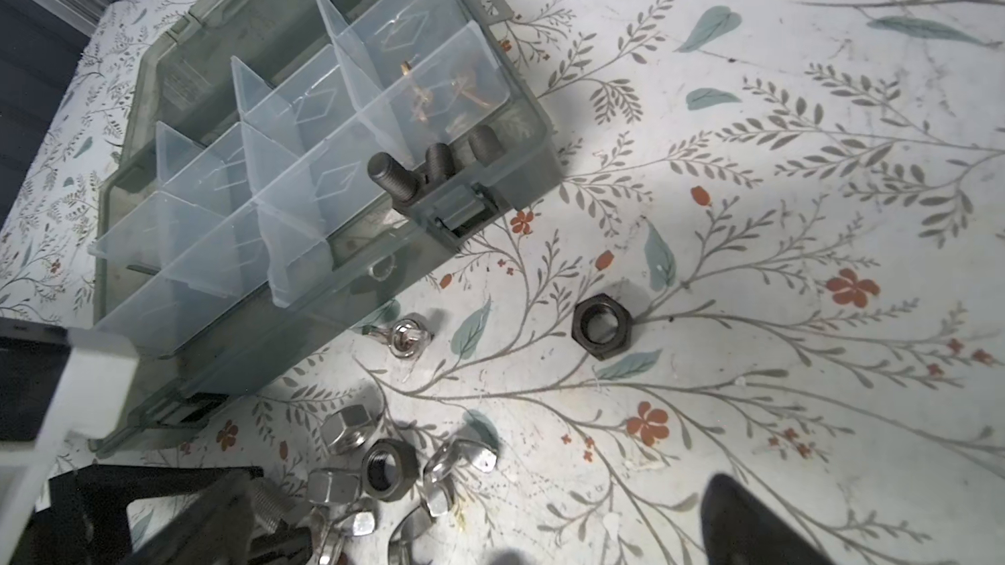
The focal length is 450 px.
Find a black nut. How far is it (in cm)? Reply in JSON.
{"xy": [602, 319], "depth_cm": 20.4}
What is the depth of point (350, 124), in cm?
23.0
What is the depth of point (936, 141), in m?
0.175
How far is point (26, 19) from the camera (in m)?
0.601
